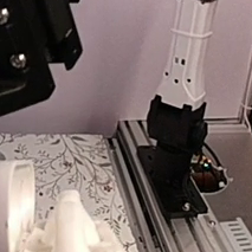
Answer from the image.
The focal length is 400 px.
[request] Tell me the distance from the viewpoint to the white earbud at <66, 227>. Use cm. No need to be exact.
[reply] 8
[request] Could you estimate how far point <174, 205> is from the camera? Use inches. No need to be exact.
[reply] 23
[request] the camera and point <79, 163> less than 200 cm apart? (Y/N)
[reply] Y
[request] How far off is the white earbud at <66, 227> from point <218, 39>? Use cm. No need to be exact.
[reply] 78
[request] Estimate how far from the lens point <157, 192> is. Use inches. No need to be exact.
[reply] 24
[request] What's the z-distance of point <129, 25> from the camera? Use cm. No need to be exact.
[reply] 76
